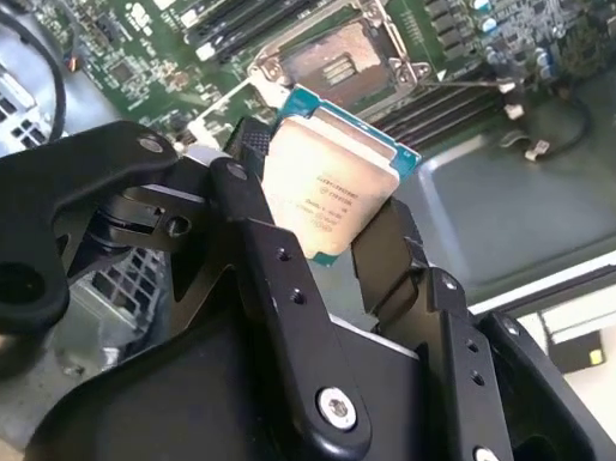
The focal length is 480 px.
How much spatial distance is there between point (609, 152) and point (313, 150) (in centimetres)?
20.4

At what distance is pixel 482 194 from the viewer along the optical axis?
0.965ft

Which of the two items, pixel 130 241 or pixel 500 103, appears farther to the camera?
pixel 500 103

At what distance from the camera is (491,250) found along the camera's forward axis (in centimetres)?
25.9

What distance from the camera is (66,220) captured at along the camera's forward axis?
0.080m

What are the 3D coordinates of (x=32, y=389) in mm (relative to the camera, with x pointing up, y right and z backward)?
(-21, -36, -61)

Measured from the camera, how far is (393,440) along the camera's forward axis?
0.075 meters

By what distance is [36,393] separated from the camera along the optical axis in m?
0.061

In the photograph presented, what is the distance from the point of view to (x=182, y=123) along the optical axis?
324 mm

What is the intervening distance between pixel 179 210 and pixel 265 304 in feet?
0.126

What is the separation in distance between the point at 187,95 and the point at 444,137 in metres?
0.178

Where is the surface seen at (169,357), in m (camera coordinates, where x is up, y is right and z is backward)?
(-0.018, -0.020, -0.067)

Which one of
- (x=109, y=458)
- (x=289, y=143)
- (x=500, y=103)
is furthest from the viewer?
(x=500, y=103)

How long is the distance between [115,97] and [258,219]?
26.1cm

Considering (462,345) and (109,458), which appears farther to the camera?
(462,345)

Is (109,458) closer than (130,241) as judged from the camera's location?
Yes

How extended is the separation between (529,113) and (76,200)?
0.313 metres

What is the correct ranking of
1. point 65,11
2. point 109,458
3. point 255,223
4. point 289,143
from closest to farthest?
point 109,458, point 255,223, point 289,143, point 65,11

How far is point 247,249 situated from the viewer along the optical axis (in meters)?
0.085

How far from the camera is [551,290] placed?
0.716ft

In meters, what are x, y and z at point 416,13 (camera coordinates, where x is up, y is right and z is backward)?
(0.131, 0.065, -0.280)

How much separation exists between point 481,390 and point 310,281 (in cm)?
3.6

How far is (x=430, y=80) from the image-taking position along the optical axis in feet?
1.005
